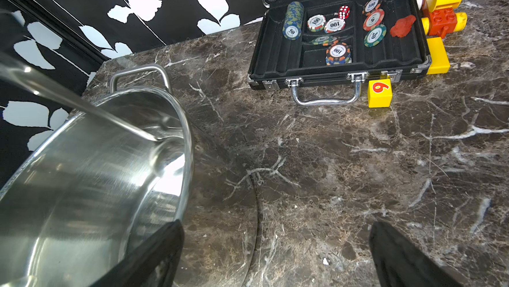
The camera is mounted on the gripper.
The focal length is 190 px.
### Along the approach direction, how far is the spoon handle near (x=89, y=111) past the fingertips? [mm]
Roughly 140 mm ahead of the tips.

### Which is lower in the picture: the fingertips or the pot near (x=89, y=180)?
In the picture, the fingertips appear lower than the pot near (x=89, y=180).

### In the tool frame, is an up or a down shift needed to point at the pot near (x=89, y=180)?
Move down.

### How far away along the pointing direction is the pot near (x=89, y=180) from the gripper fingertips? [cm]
The pot near (x=89, y=180): 13.8 cm.

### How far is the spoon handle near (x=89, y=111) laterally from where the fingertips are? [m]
That's 0.216 m left.

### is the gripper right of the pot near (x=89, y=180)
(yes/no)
Yes.

